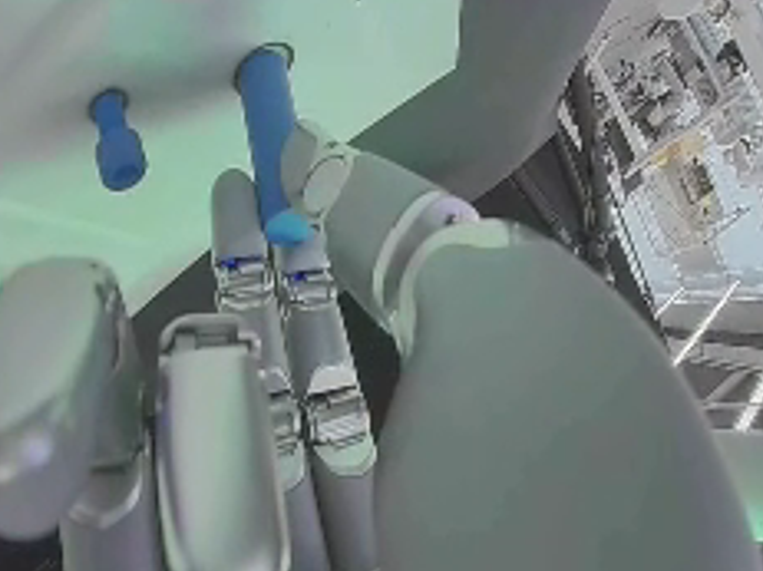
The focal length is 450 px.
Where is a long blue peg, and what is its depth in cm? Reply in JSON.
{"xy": [265, 120], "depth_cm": 12.4}
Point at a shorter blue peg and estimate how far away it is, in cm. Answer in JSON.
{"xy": [117, 136], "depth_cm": 9.8}
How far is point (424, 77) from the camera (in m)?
0.23
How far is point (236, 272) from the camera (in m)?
0.12
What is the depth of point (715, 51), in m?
2.69
